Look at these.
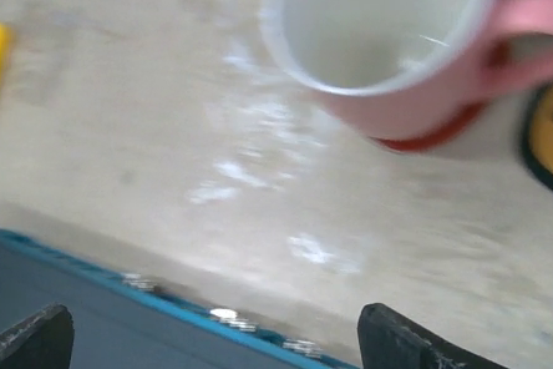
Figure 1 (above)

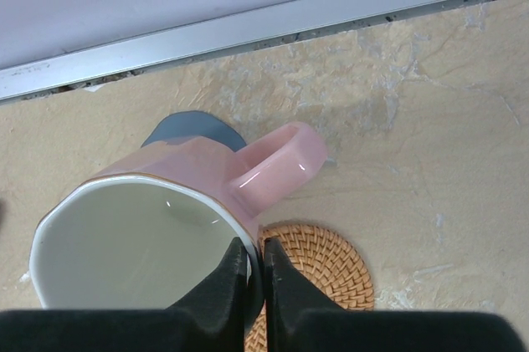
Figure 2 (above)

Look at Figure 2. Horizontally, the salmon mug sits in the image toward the left.
